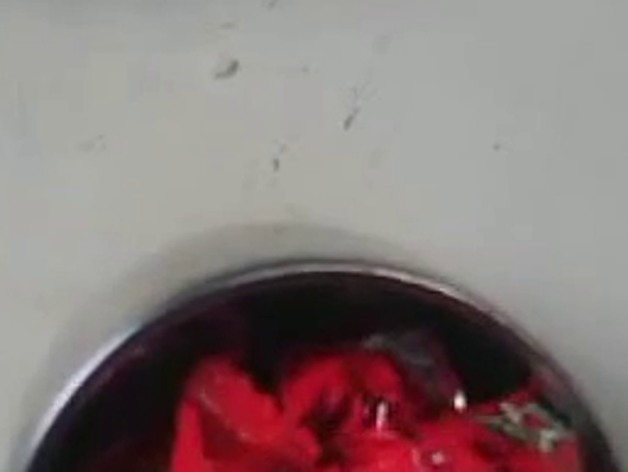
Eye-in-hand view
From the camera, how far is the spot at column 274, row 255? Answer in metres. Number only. 0.198
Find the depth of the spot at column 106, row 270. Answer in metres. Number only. 0.195
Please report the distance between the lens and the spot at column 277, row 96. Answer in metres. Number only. 0.198
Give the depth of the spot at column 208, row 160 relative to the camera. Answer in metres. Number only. 0.197
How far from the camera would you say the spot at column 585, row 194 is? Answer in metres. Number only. 0.203
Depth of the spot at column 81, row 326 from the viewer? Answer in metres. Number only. 0.195
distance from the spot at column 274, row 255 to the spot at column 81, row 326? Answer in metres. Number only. 0.034
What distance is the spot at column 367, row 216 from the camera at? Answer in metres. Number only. 0.199
